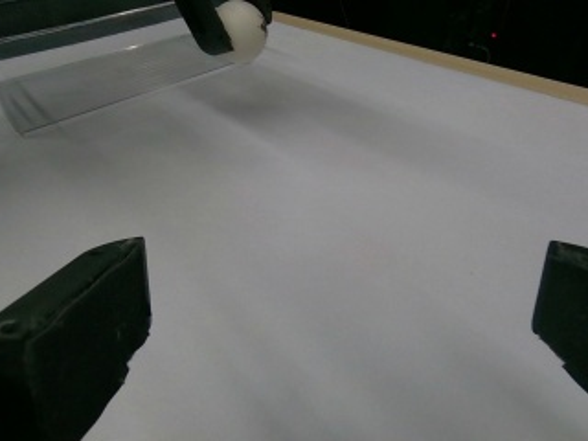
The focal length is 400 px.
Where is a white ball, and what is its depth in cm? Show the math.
Pixel: (254, 32)
Edges: (229, 32), (266, 30)
Apparent size = √((266 - 229)² + (32 - 30)²) = 37 px
Actual size ≈ 2.5 cm
Depth = focal length · actual size / apparent size = 400 · 2.5 / 37 = 27.0 cm
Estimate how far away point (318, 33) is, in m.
0.51
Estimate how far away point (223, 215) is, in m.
0.25
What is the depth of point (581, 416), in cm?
15.3
